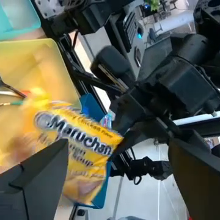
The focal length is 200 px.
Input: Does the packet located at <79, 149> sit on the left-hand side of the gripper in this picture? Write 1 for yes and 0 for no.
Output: 1
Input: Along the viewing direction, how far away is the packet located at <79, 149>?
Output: Around 0.227 meters.
